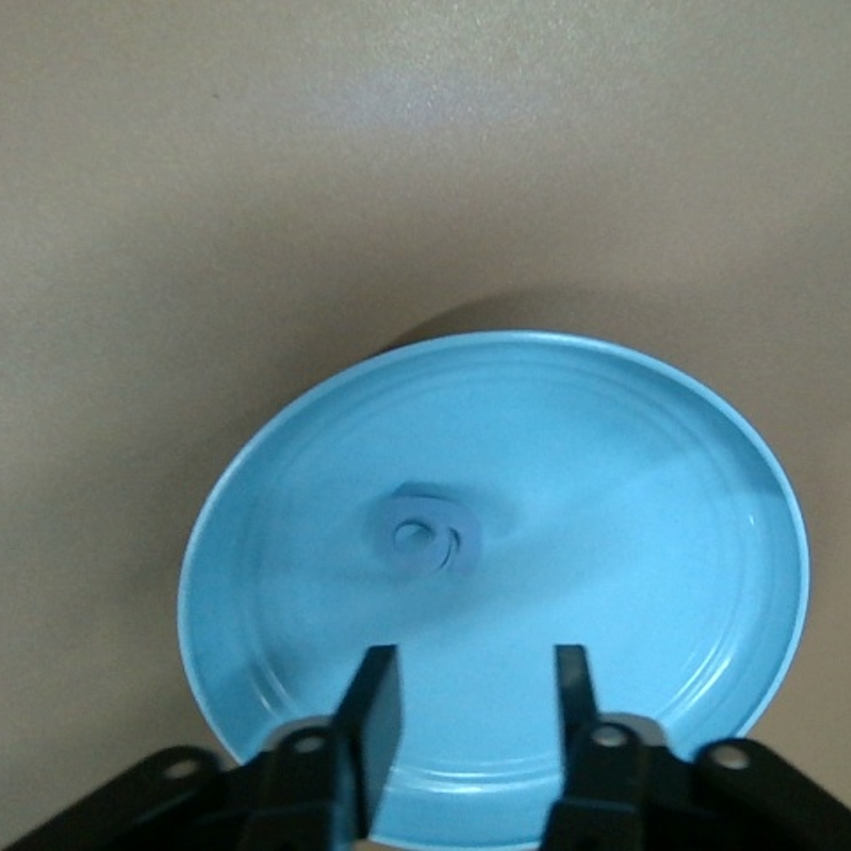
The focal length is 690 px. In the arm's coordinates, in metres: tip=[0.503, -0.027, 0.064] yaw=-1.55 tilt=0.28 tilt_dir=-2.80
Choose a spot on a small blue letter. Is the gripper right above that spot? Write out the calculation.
Small blue letter: at (426, 532)
Where the gripper would land: (468, 540)
Offset right in the picture ~ -0.013 m
Offset up in the picture ~ 0.004 m
Picture right, in the arm's axes = (cos(yaw), sin(yaw)) = (cos(-1.55), sin(-1.55)) = (0.021, -1.000)
Picture up, in the arm's axes = (-sin(yaw), cos(yaw)) = (1.000, 0.021)
Move = offset right * picture right + offset up * picture up = -0.013 * (0.021, -1.000) + 0.004 * (1.000, 0.021) = (0.004, 0.013) m
Goal = tip + move = (0.503, -0.027) + (0.004, 0.013) = (0.507, -0.014) m
Distance to move = sqrt(0.004**2 + 0.013**2) = 0.014 m
Lined up (within 0.02 m)? 0.014 < 0.02, so yes
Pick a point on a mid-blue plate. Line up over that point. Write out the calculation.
Mid-blue plate: at (731, 444)
Where the gripper would land: (468, 540)
Offset right in the picture ~ 0.082 m
Offset up in the picture ~ 0.034 m
Picture right, in the arm's axes = (cos(yaw), sin(yaw)) = (cos(-1.55), sin(-1.55)) = (0.021, -1.000)
Picture up, in the arm's axes = (-sin(yaw), cos(yaw)) = (1.000, 0.021)
Move = offset right * picture right + offset up * picture up = 0.082 * (0.021, -1.000) + 0.034 * (1.000, 0.021) = (0.036, -0.081) m
Goal = tip + move = (0.503, -0.027) + (0.036, -0.081) = (0.539, -0.108) m
Distance to move = sqrt(0.036**2 + (-0.081)**2) = 0.089 m
Already lined up (within 0.02 m)? 0.089 >= 0.02, so no
